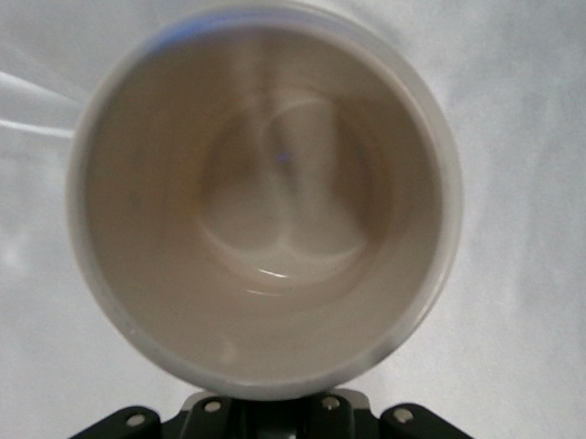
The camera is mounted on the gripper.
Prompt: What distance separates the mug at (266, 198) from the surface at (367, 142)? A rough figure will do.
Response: approx 5 centimetres

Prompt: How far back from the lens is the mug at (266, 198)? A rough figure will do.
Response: About 18 centimetres from the camera.

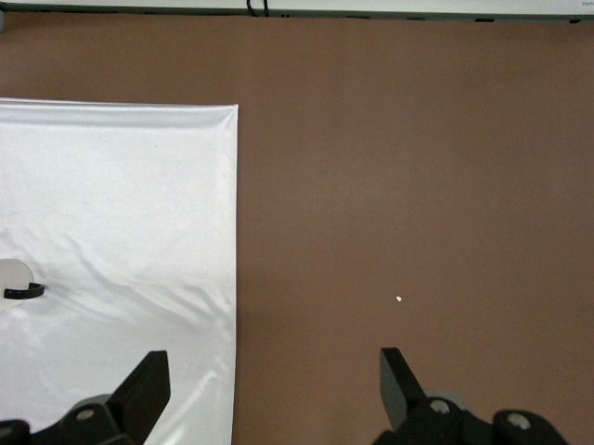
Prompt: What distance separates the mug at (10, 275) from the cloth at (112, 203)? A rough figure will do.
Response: approx 22 centimetres

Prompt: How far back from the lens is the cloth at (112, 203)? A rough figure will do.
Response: About 65 centimetres from the camera.

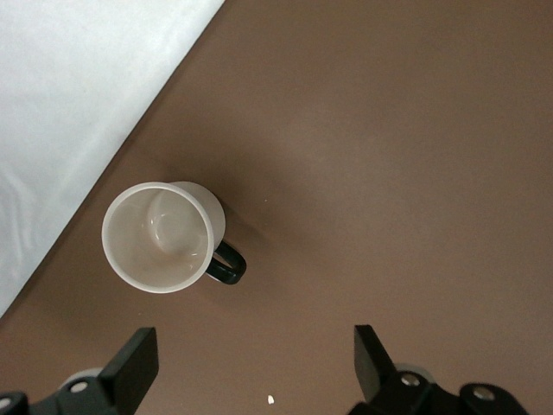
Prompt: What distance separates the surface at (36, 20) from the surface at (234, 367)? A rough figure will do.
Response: approx 43 centimetres

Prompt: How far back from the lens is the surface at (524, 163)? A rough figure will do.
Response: About 35 centimetres from the camera.

